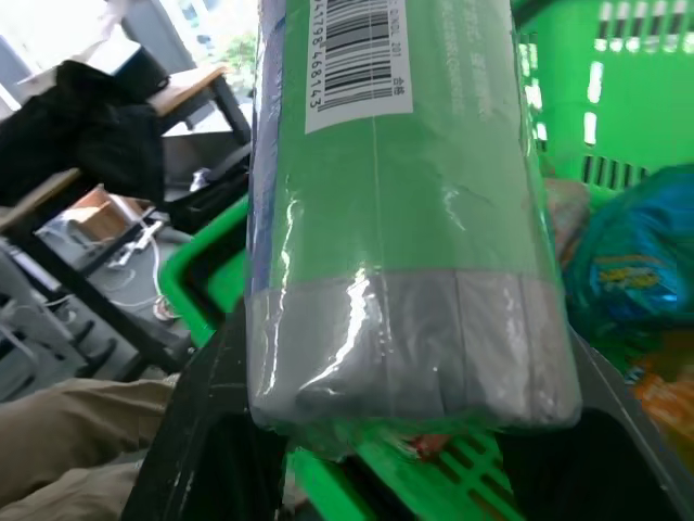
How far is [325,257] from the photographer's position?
0.199 feet

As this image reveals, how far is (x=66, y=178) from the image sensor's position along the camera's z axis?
3.428 feet

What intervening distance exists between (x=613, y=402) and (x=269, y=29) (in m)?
0.09

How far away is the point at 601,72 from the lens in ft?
1.06

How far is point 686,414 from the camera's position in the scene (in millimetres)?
226

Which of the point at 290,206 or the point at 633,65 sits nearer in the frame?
the point at 290,206

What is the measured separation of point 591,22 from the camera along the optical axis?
12.27 inches

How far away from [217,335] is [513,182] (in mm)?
54

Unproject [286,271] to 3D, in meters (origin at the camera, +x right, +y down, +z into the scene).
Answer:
(-0.009, 0.001, 0.063)

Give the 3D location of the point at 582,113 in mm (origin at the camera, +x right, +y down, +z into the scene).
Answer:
(192, -121, 345)

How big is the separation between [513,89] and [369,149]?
0.097 ft

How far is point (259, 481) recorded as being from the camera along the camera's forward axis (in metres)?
0.07

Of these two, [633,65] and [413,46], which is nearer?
[413,46]

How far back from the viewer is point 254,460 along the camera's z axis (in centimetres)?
6.8

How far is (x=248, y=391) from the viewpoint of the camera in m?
0.06

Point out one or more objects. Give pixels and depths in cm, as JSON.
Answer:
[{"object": "green-and-white tube", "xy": [401, 206], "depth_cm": 6.0}]

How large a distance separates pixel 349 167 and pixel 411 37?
0.082 ft
